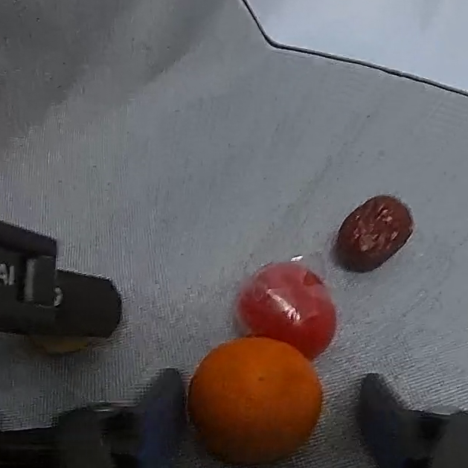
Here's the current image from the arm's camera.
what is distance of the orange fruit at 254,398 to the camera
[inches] 5.8
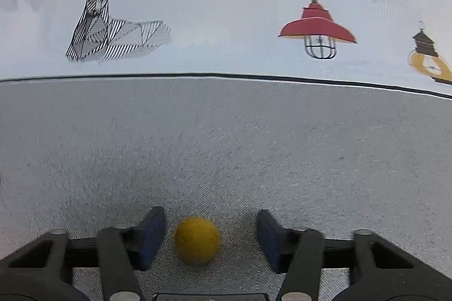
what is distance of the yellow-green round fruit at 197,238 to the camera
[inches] 6.2
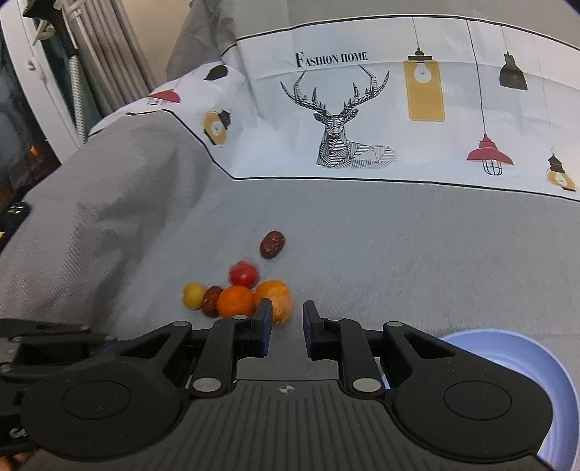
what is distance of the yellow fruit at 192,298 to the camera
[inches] 10.4
